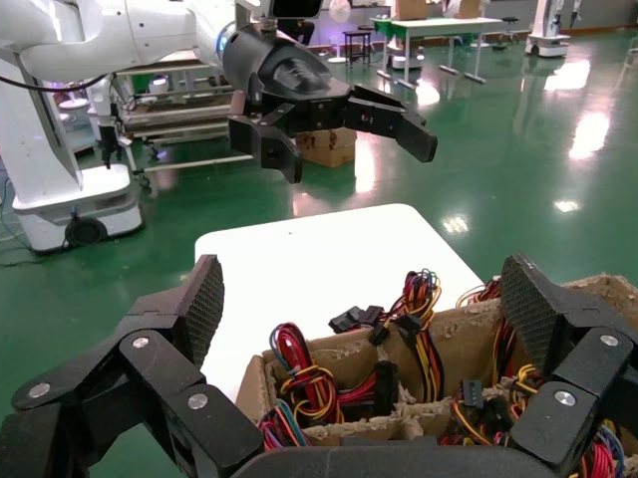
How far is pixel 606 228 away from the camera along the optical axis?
2.21 meters

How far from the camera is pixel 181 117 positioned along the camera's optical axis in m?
2.92

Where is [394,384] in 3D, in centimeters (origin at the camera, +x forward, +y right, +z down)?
(36.9, 6.5, 12.5)

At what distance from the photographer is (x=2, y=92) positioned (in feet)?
5.65

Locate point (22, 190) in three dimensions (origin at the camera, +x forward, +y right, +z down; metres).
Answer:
(1.943, -1.307, -0.213)

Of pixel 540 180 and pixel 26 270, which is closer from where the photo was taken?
pixel 26 270

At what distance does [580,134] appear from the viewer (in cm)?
328.9

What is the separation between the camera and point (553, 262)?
1993mm

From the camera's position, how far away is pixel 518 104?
13.129ft

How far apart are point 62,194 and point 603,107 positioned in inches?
167.71

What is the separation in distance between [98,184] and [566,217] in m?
2.42

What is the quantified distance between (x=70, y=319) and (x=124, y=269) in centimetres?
34.4

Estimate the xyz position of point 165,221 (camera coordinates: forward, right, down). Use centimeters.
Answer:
(240.5, -83.6, -9.5)

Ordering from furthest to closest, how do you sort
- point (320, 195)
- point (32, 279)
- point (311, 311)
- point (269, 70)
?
point (320, 195)
point (32, 279)
point (311, 311)
point (269, 70)

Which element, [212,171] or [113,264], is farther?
[212,171]

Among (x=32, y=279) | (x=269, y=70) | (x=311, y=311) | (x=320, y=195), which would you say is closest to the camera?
(x=269, y=70)

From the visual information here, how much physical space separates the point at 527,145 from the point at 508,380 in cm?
325.3

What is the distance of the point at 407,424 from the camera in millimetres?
335

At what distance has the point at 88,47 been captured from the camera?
495 mm

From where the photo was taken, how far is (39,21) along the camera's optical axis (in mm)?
471

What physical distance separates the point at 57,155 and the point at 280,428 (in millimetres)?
2031

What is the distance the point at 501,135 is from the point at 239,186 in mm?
2070

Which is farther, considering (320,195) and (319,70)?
(320,195)
